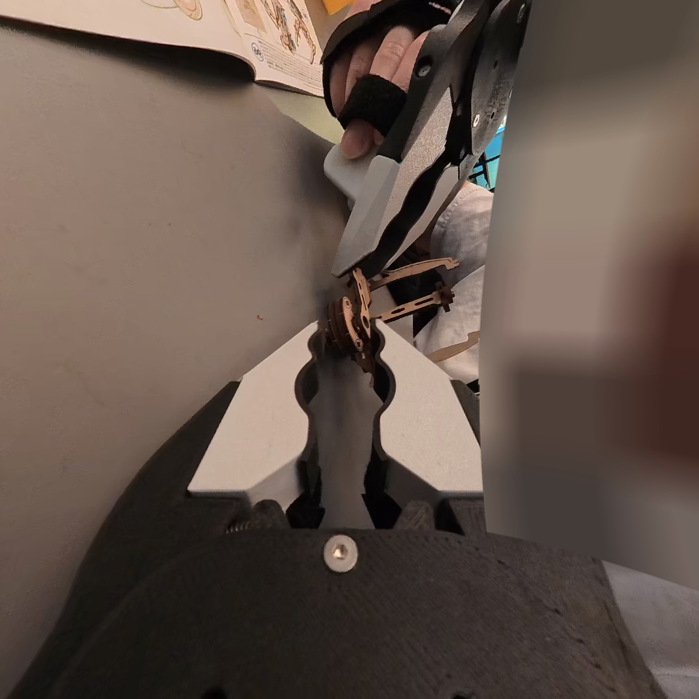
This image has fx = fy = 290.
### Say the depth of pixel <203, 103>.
13.3 centimetres.

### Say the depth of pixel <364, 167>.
16.6 centimetres.

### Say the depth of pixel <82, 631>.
4.5 centimetres.

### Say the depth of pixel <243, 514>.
6.3 centimetres.

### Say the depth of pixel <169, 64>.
12.0 centimetres.

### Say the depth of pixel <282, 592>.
4.6 centimetres.

